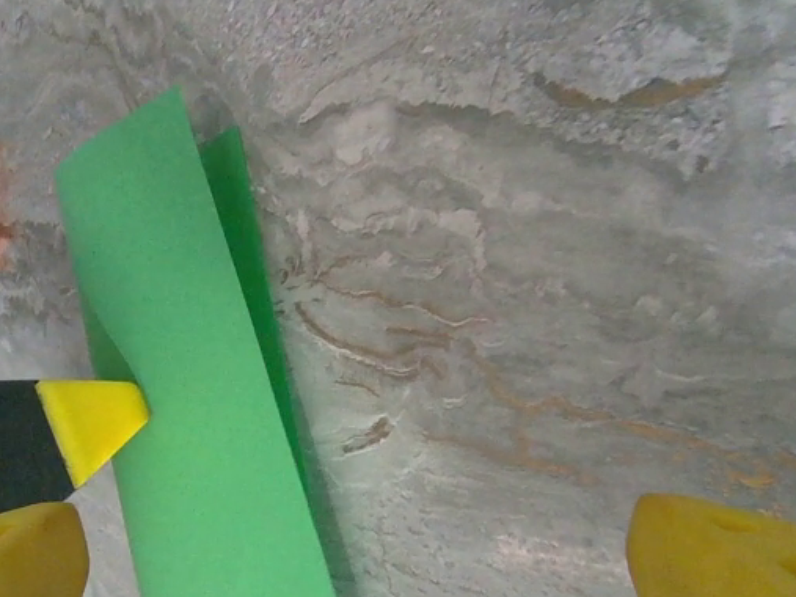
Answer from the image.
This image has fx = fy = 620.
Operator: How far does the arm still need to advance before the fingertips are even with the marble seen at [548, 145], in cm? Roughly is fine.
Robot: 8 cm along the approach axis.
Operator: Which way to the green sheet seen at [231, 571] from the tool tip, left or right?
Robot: From what I can see, left.
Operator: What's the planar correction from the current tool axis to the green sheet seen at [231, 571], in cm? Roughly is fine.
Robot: The gripper should go 4 cm to the left and 10 cm down.
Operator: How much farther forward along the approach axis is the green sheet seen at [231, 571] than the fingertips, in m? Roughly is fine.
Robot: About 0.08 m.
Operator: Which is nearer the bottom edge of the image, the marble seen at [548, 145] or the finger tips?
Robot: The finger tips are nearer the bottom of the image than the marble seen at [548, 145].
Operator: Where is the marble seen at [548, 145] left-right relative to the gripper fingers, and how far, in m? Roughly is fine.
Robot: Around 0.05 m to the right.
